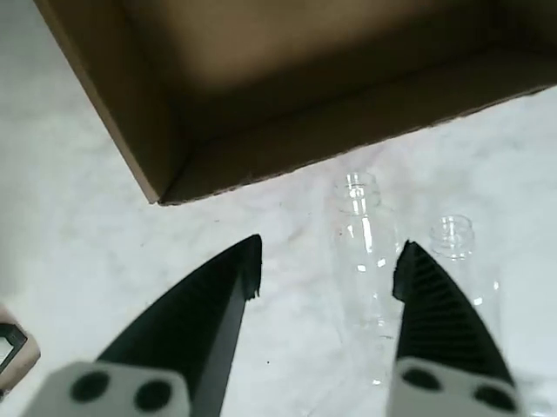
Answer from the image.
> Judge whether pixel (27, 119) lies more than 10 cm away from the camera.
yes
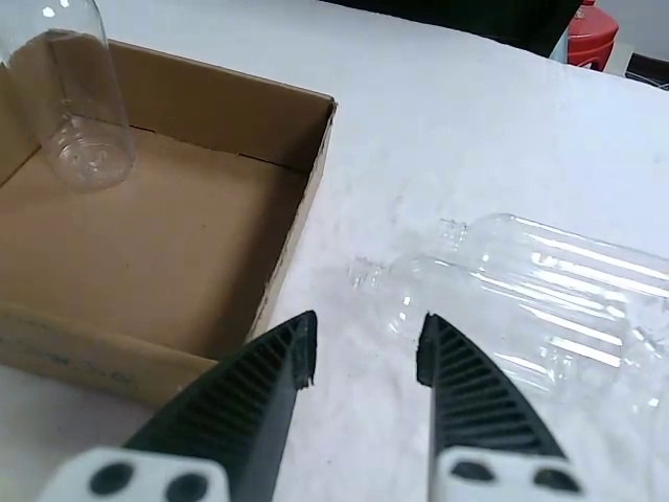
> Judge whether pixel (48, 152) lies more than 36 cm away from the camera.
no
